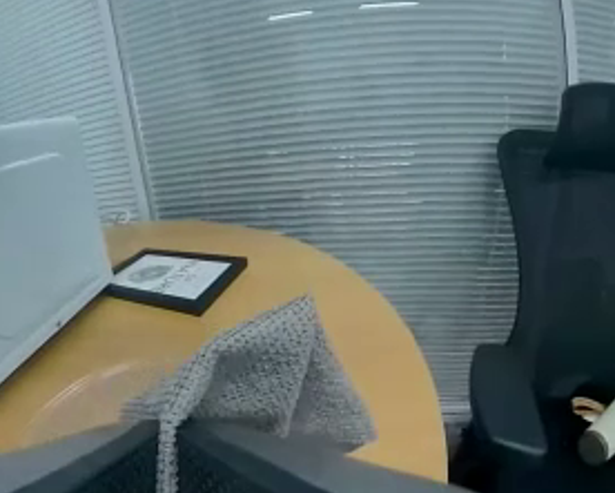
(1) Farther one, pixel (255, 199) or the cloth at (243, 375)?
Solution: Pixel (255, 199).
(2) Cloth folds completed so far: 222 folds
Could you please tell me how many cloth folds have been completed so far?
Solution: 222 folds
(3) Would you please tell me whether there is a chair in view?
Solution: Yes, a black one.
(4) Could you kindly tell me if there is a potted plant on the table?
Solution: No, there isn't.
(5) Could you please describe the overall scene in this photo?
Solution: A round-edged wooden table holds a grey textured cloth, a black-framed picture lying flat and a large white object at the left. A black office chair stands to the right with some items on its seat. Behind them are glass panels or windows covered by closed horizontal blinds.
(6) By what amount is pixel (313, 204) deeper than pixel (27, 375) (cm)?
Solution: 60.0 centimeters.
